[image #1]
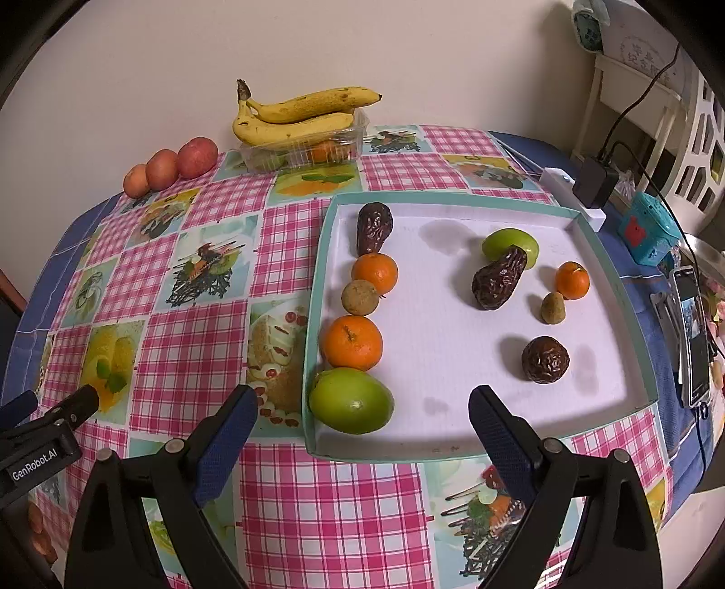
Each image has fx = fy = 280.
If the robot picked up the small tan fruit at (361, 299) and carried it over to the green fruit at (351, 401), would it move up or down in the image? down
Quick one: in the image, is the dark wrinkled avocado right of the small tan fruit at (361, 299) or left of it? right
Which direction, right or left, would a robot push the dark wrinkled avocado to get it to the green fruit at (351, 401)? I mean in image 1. left
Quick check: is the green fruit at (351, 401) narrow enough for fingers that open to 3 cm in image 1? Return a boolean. false
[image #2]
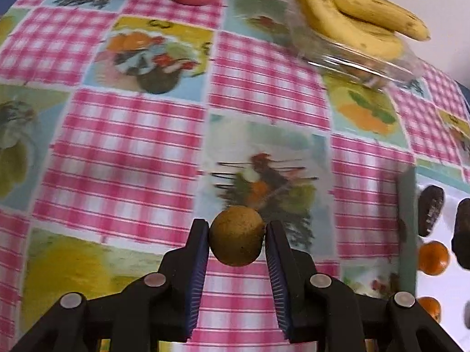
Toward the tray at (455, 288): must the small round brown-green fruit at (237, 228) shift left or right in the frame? right
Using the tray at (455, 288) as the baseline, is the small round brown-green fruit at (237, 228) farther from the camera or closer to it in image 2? closer
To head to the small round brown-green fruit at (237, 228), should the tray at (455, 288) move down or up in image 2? up
